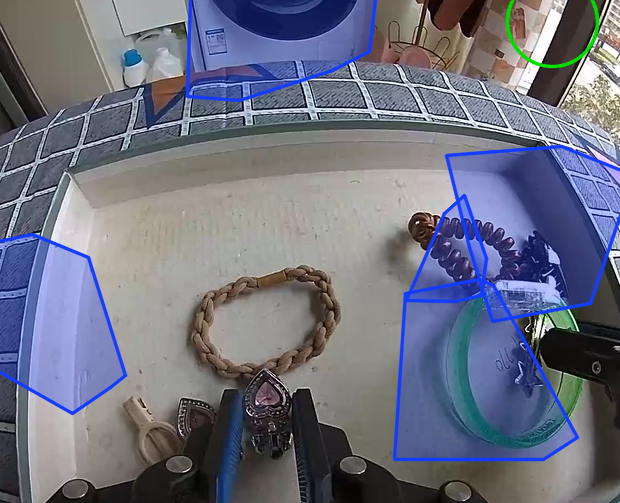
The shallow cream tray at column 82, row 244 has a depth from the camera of 15 centimetres.
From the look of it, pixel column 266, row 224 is 17 centimetres from the camera.
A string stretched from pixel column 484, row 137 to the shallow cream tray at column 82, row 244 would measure 24 centimetres.
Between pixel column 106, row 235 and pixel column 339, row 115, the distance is 17 centimetres.
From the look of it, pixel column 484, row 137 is 18 centimetres from the camera.
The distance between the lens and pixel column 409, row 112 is 23 centimetres.
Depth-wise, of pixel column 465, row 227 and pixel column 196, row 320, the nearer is pixel column 196, row 320.
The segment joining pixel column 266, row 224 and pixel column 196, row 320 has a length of 6 centimetres.
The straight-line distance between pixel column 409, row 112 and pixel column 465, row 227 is 12 centimetres.
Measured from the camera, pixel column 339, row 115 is 22 centimetres away.
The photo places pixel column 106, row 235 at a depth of 16 centimetres.
